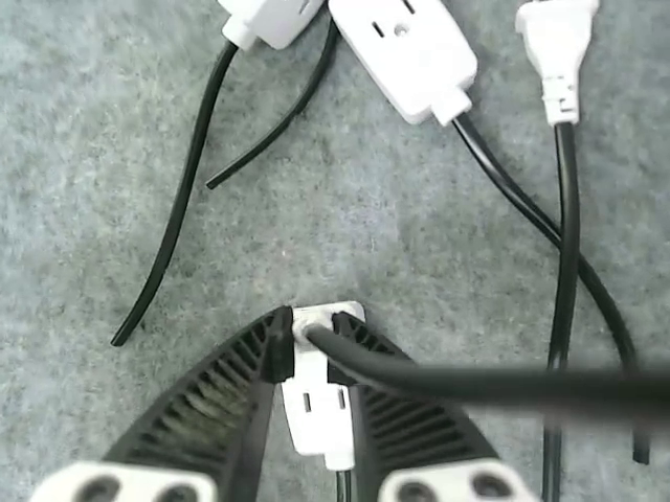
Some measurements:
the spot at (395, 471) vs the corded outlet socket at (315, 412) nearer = spot at (395, 471)
